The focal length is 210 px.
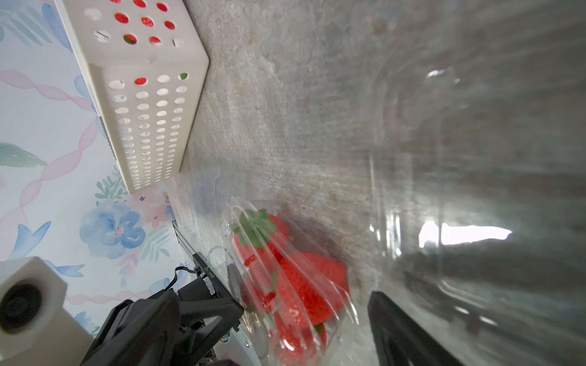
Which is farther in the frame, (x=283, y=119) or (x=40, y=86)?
(x=40, y=86)

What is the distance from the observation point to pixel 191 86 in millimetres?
181

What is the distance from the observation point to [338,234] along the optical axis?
0.12 metres

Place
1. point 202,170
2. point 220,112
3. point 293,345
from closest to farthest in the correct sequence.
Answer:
point 293,345, point 220,112, point 202,170

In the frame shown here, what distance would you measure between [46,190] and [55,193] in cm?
1.6

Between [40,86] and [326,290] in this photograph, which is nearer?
[326,290]

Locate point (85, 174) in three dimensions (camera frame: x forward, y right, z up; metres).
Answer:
(0.476, -0.510, 0.019)

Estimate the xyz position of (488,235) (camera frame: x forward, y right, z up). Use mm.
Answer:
(75, 65, -16)

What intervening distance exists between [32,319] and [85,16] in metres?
0.16

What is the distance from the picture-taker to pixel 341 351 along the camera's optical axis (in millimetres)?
159

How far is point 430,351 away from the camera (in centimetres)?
6.4

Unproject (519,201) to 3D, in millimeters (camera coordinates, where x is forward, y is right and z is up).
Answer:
(68, 67, -5)

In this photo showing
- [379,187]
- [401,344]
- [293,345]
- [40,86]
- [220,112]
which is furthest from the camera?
[40,86]

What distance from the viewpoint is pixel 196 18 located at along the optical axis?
16.7 cm

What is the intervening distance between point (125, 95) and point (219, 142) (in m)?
0.08

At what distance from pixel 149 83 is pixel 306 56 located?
0.412 ft

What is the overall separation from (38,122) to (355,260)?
0.68 m

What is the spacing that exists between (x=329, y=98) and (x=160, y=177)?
0.33 metres

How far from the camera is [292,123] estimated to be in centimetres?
12.6

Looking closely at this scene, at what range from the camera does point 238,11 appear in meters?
0.13

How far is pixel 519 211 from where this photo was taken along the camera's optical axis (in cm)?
6.8

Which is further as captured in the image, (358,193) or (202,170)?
(202,170)

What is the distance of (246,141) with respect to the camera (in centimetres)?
16.9
